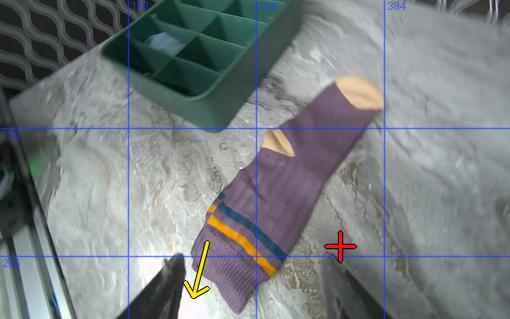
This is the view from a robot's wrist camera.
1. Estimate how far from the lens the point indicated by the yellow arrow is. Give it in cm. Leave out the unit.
21.9
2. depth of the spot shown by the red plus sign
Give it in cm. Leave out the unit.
21.9
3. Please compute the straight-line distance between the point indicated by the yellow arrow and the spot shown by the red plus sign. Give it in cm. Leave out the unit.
16.5
